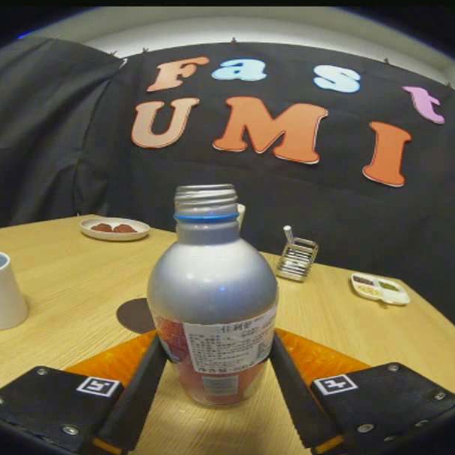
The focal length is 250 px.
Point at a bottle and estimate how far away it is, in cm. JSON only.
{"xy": [212, 288], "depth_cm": 9.8}
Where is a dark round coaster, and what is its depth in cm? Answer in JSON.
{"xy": [134, 317], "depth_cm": 33.4}
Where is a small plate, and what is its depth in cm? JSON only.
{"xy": [108, 236], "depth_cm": 67.5}
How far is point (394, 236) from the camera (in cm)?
77.4
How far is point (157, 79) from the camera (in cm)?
90.9
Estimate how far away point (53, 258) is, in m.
0.48
